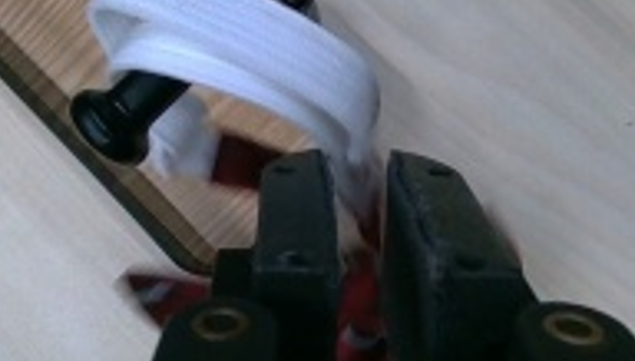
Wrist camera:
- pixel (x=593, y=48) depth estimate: 29 cm
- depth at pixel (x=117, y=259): 29 cm
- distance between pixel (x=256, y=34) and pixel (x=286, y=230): 2 cm
